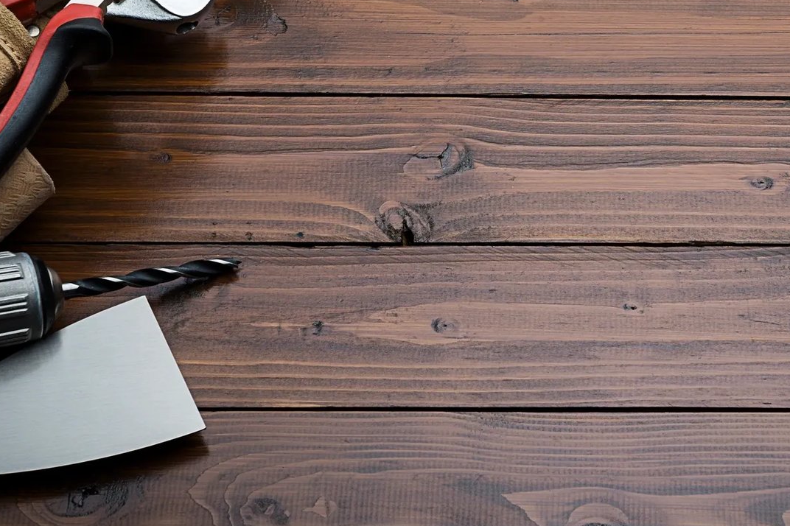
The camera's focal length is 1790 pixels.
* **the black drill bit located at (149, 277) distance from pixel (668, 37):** 27.7 centimetres
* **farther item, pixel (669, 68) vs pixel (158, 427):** Pixel (669, 68)
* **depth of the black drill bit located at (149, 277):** 80.3 centimetres
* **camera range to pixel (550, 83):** 88.2 centimetres
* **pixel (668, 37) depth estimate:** 89.9 centimetres
